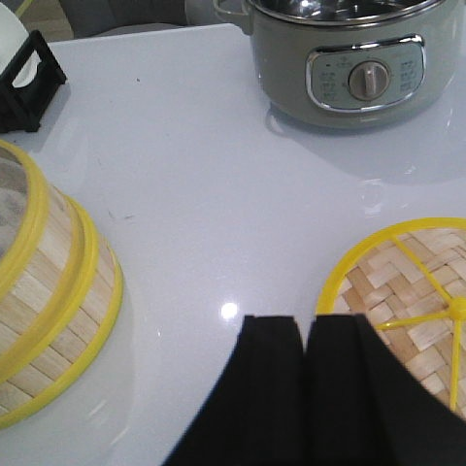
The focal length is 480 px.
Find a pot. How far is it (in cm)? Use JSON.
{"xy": [343, 63], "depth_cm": 46.7}
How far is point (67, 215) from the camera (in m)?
0.395
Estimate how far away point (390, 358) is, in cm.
9.7
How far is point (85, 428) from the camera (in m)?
0.377
